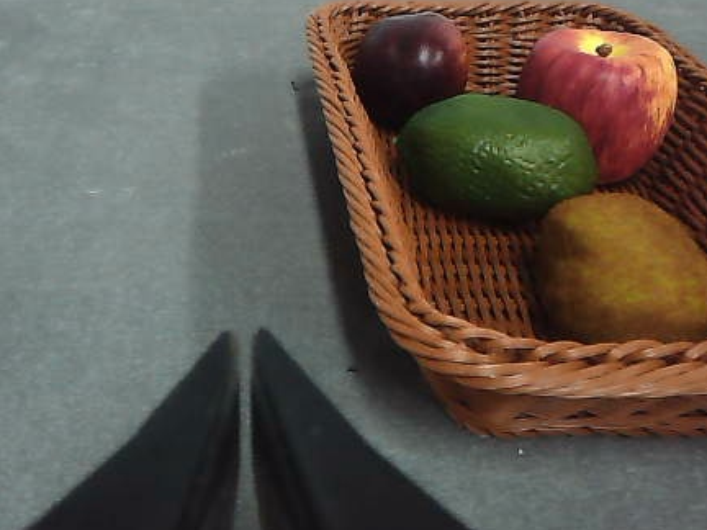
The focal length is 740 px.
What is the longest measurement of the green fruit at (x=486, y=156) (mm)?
Around 84 millimeters, longest side.
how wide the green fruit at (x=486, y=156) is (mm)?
It measures about 56 millimeters.
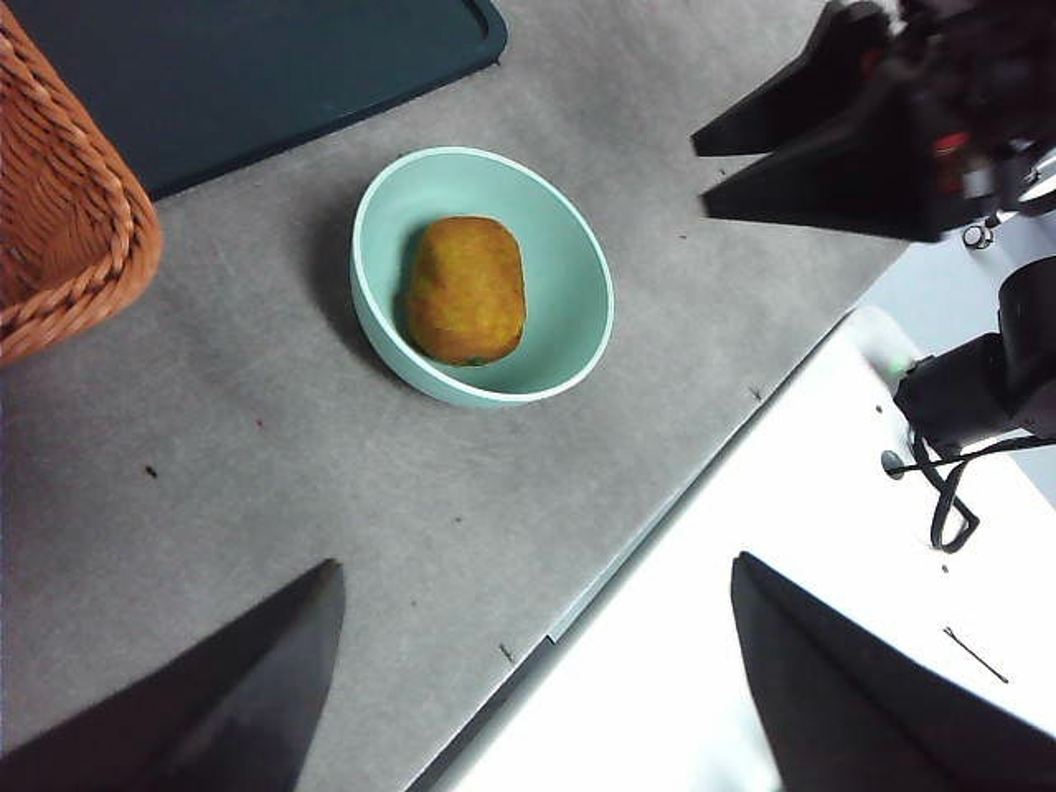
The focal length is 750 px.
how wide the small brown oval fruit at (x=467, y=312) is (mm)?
It measures about 52 millimeters.
